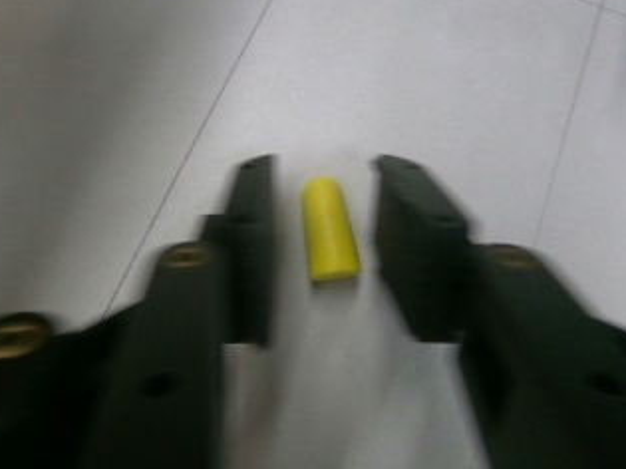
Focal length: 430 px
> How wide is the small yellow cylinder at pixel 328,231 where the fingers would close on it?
About 1.0 cm.
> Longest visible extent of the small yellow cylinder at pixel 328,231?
It's about 2.5 cm long.
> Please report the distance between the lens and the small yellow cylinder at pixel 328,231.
9.7 cm from the camera.
